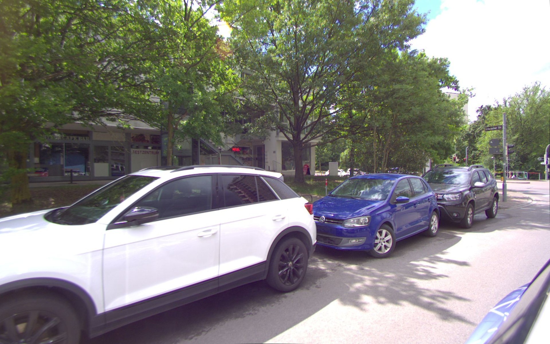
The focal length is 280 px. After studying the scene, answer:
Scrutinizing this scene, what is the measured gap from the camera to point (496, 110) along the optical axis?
5100 centimetres

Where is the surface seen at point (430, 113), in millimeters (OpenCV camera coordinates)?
(6593, -2212, 11812)

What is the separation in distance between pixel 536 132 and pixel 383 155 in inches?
2035

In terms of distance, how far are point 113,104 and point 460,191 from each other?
32.1 ft

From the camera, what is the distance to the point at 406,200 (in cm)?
543

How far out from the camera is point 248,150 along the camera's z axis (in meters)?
29.2

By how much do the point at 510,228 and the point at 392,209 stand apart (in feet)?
15.0

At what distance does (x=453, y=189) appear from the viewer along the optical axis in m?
7.55

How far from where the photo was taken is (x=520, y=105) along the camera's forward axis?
47.8 metres

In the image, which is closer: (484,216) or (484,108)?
(484,216)

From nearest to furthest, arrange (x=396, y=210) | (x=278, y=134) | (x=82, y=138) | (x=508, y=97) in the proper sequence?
1. (x=396, y=210)
2. (x=82, y=138)
3. (x=278, y=134)
4. (x=508, y=97)

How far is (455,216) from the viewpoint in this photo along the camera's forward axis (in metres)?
7.53

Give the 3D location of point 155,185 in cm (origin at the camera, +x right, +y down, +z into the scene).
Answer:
(-110, 16, 270)

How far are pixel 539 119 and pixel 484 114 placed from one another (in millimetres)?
18030

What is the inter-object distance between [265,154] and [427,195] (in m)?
21.9

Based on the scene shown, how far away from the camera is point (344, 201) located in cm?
539

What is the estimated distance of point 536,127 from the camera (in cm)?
4634

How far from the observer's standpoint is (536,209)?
10946 mm

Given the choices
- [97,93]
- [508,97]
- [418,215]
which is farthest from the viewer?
[508,97]

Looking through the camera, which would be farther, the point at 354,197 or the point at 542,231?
the point at 542,231

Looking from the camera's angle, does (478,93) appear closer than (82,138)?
Yes

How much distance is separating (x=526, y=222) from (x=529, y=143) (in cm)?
5381

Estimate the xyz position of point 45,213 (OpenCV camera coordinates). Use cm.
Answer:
(-223, 43, 281)
